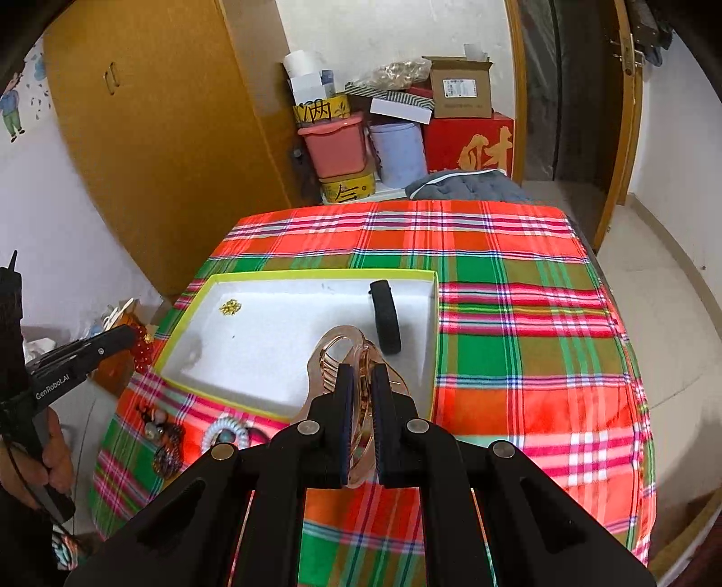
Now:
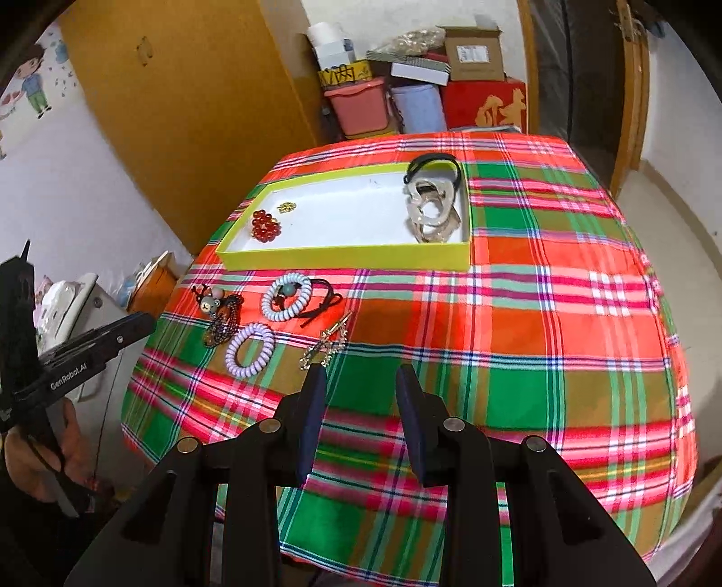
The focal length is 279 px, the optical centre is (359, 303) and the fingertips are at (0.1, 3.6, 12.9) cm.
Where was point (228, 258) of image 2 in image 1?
[167, 375]
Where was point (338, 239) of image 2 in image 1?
[284, 367]
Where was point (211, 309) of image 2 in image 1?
[155, 438]
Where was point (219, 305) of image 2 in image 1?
[163, 432]
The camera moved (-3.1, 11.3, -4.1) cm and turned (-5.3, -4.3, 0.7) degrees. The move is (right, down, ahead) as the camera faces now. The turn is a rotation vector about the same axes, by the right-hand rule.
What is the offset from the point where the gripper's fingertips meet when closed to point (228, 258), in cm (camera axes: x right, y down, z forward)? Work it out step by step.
In image 1: (167, 375)
Lens distortion: too large to triangulate
Estimated depth: about 29.9 cm
Right of the camera: about -15.4 cm
Down from the camera: about -5.3 cm
From the fingertips = (right, down, depth) - fingertips = (-15.4, -5.3, 29.9) - (0.1, 3.6, 12.9) = (-15.5, -8.9, 17.0) cm
Is that point where the fingertips would close? no
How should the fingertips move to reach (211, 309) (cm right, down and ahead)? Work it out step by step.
In image 1: (155, 438)
Lens distortion: too large to triangulate
Estimated depth: about 27.2 cm
Right of the camera: about -16.0 cm
Down from the camera: about 0.7 cm
From the fingertips = (right, down, depth) - fingertips = (-16.0, 0.7, 27.2) - (0.1, 3.6, 12.9) = (-16.1, -2.9, 14.3) cm
Is that point where the fingertips would close? no
